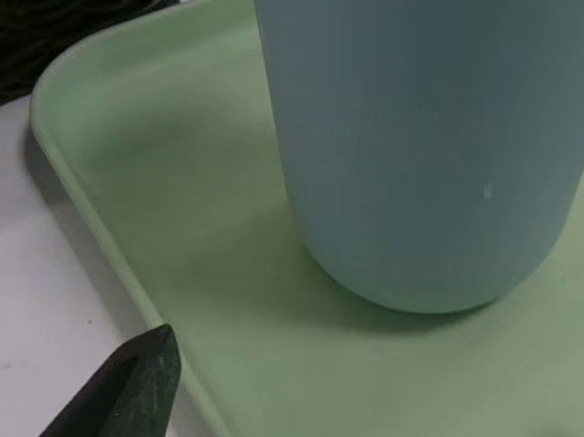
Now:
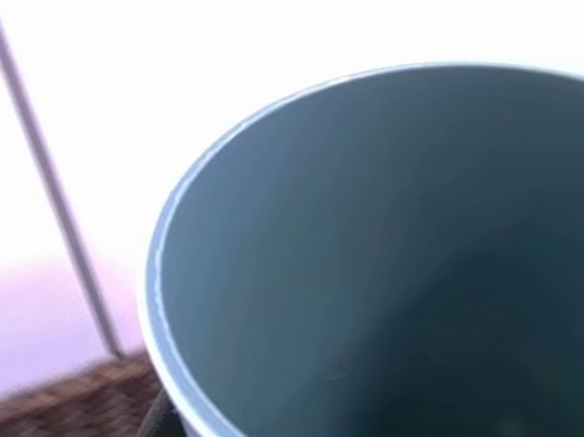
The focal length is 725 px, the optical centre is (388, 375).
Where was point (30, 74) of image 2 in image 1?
out of view
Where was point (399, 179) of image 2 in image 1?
out of view
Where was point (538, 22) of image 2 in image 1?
out of view
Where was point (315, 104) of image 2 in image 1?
out of view
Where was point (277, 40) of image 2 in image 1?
out of view
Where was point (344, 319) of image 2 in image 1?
out of view
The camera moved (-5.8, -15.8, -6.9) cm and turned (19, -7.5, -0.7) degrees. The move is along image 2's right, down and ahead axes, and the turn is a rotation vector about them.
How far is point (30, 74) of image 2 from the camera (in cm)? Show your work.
Same point in image 1: out of view, so can't triangulate
Estimated depth ≈ 26.6 cm
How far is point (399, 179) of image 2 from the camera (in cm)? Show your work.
Same point in image 1: out of view, so can't triangulate
Estimated depth ≈ 10.9 cm
